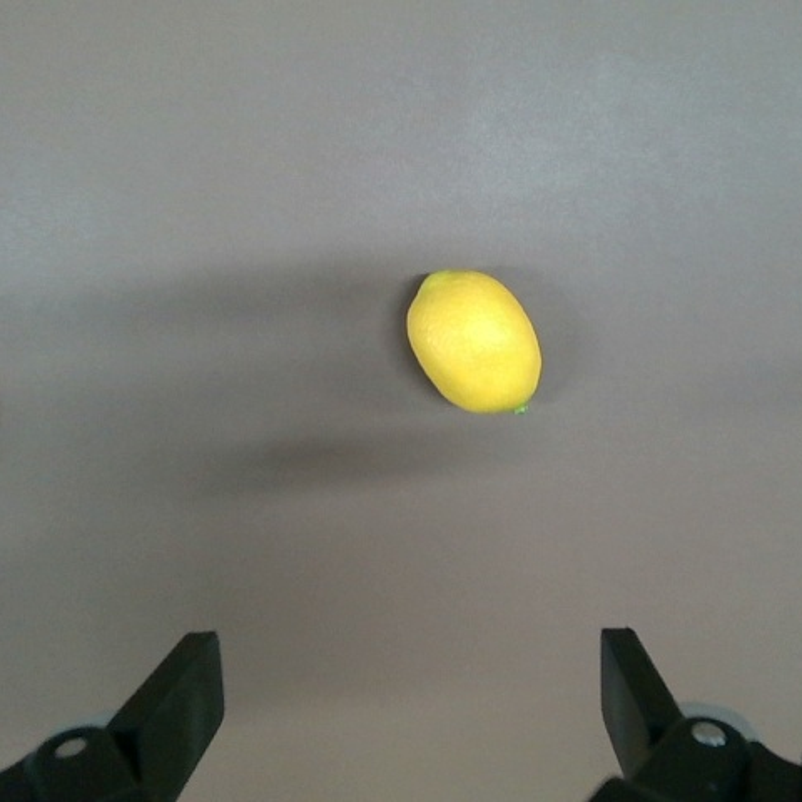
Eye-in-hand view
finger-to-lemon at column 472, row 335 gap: 195 millimeters
